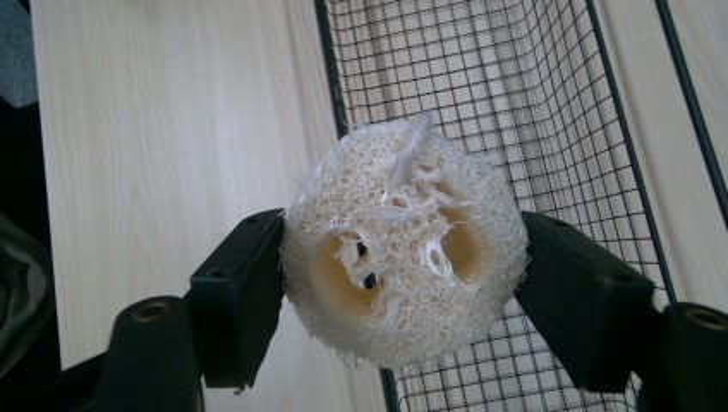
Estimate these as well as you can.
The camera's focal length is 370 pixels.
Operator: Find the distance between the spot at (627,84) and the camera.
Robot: 26.9 cm
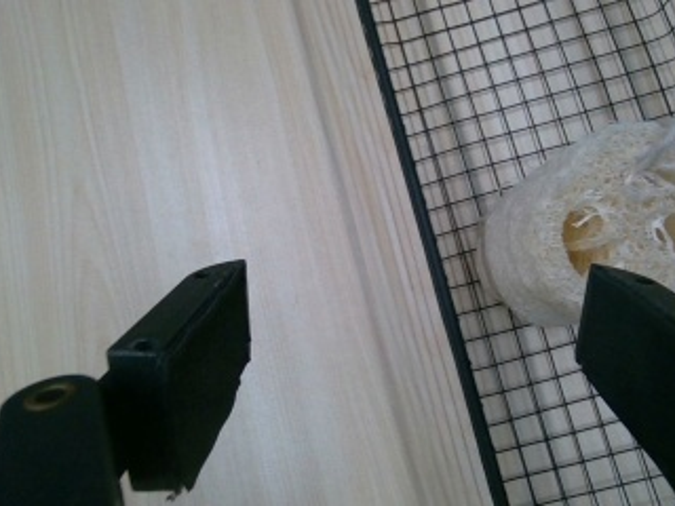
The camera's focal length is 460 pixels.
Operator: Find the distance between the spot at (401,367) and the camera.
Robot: 21.9 cm
